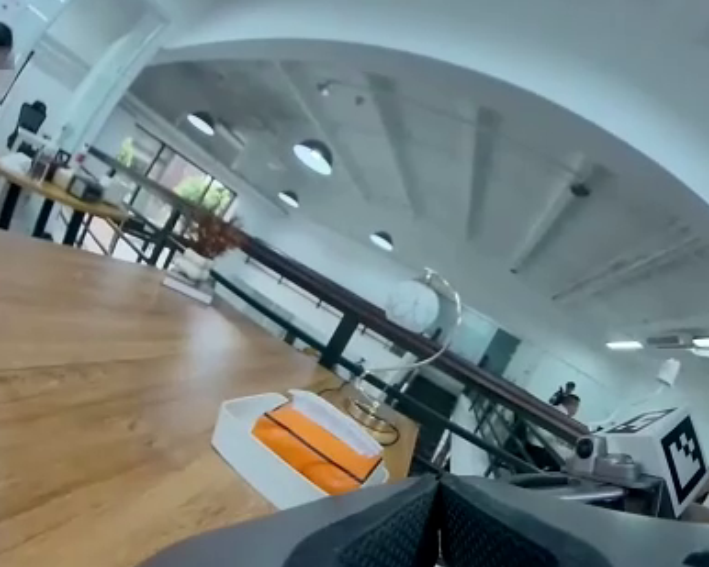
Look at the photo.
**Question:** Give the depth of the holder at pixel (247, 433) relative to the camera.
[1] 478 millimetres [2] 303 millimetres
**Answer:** [2]

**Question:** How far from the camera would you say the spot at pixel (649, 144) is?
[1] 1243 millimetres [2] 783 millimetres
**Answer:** [2]

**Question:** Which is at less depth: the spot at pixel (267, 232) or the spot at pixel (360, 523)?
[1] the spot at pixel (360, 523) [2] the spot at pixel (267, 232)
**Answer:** [1]

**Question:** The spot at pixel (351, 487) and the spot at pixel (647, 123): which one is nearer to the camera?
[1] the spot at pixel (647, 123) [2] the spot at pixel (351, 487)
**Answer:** [2]

